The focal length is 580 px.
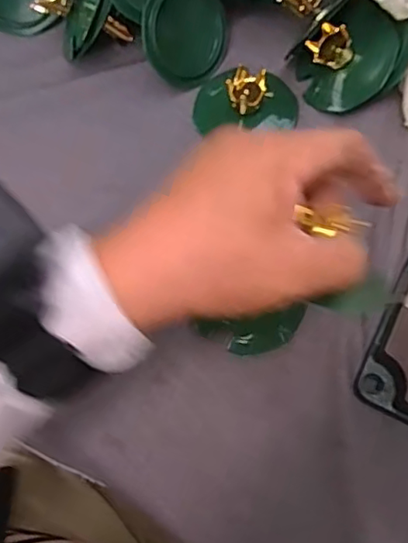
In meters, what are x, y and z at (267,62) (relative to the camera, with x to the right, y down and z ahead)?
(0.050, -0.164, 0.459)

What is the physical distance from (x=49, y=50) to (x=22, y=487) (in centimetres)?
34.5

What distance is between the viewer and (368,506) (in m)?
0.34

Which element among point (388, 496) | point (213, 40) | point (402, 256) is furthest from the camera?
point (213, 40)

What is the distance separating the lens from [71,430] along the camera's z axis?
13.70 inches

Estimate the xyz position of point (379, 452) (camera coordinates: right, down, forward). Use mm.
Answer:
(105, 109, 348)

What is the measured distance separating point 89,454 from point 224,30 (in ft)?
1.06

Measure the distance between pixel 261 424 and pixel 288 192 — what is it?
0.579 ft

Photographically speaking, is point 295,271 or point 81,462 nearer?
point 295,271

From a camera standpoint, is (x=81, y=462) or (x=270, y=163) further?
(x=81, y=462)

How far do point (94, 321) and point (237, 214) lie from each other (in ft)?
0.23

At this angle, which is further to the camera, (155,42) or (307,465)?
(155,42)

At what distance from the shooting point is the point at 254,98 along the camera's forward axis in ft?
1.35

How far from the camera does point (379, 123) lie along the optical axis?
0.43 metres

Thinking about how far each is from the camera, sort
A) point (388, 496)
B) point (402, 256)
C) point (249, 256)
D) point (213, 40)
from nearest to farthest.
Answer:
point (249, 256) < point (388, 496) < point (402, 256) < point (213, 40)

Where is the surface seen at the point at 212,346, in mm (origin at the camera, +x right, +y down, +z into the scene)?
(5, 49, 374)

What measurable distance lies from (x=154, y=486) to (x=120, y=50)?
32.7 centimetres

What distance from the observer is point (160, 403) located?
1.181 feet

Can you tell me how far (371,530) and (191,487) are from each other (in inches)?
4.14

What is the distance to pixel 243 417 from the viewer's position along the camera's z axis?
0.36 meters

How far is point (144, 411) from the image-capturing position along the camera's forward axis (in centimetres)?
35.8

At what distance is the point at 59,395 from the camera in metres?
0.25

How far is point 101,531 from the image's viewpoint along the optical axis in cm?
45.5
